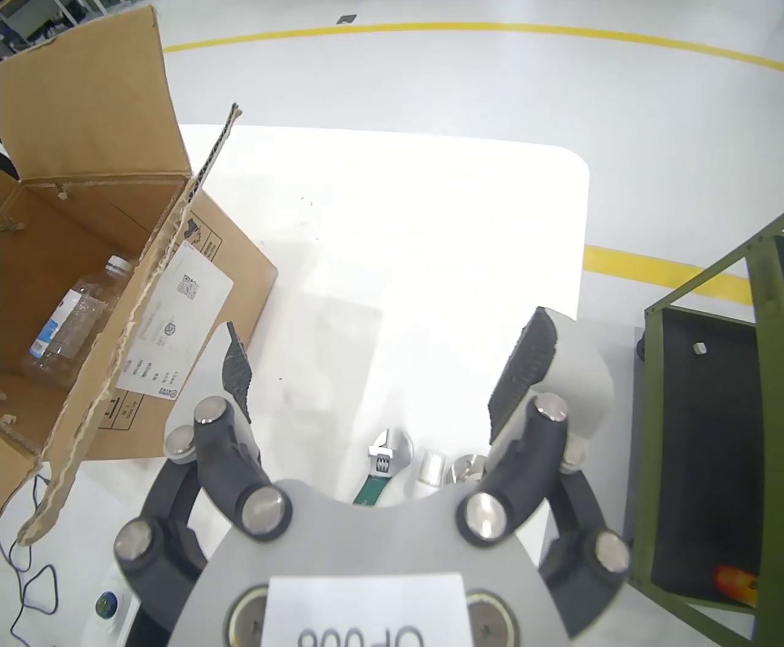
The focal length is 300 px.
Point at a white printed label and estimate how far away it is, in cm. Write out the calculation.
Pixel: (192, 290)
Opposite edges: (140, 393), (207, 260)
Span in the image = √((207 − 140)² + (393 − 260)²) = 149 px
Real span ≈ 12.4 cm
Distance = focal length × real span ÷ span in the image = 300 × 12.4 ÷ 149 = 25.0 cm
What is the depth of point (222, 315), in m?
0.304
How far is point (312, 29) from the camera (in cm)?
185.4
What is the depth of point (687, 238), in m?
0.913
